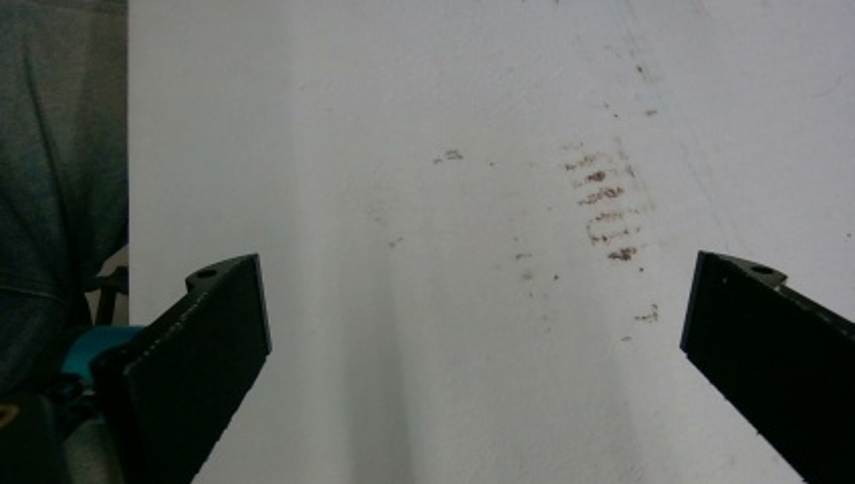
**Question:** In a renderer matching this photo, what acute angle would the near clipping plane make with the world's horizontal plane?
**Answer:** 19°

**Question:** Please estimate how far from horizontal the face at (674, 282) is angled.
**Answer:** 0°

